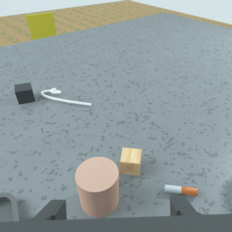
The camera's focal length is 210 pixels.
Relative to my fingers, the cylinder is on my left.
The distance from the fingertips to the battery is 5.9 inches.
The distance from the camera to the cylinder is 8.8 inches.
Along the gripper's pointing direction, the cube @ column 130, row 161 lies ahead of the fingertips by 5.4 inches.
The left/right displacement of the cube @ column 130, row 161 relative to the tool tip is 0.3 inches right.
